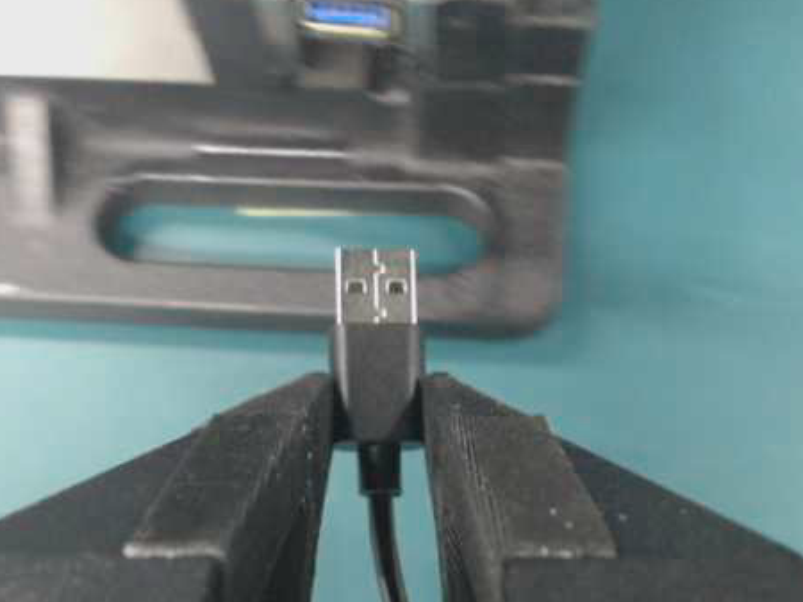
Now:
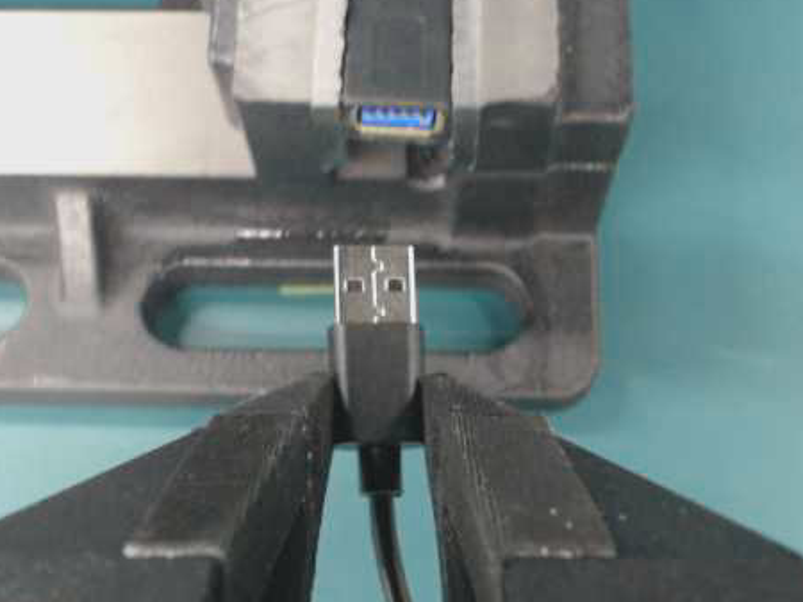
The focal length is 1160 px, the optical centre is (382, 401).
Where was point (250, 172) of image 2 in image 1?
[204, 74]
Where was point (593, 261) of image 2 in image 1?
[557, 185]
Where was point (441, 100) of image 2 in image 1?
out of view
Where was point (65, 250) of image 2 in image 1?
[20, 160]
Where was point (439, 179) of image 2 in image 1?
[398, 91]
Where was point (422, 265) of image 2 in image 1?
[383, 189]
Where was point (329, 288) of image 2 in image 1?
[290, 210]
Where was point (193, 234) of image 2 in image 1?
[151, 147]
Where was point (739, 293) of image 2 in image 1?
[709, 228]
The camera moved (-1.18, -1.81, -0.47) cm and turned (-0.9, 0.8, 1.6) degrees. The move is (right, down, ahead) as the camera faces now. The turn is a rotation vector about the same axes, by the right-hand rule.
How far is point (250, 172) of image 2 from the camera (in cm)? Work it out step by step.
Match in image 1: (204, 74)
Lens distortion: small
With the camera's turn undone = (204, 74) rotated by (0.9, -0.8, -1.6) degrees = (177, 59)
Disparity in y = 59 − 172 = -113 px
Pixels from centre = 59 − 401 = -342 px
Depth = (focal length × move down − pixels from centre × move ahead) ÷ disparity = (1160 × (-1.81) − (-342) × (-0.47)) ÷ (-113) = (-2099.6 − 160.74) ÷ (-113) = -2260.34 ÷ (-113) = 20.0 cm
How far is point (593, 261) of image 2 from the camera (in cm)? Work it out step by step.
Match in image 1: (557, 185)
Lens distortion: small
With the camera's turn undone = (557, 185) rotated by (0.9, -0.8, -1.6) degrees = (535, 162)
Disparity in y = 162 − 261 = -99 px
Pixels from centre = 162 − 401 = -239 px
Depth = (focal length × move down − pixels from centre × move ahead) ÷ disparity = (1160 × (-1.81) − (-239) × (-0.47)) ÷ (-99) = (-2099.6 − 112.33) ÷ (-99) = -2211.93 ÷ (-99) = 22.3 cm
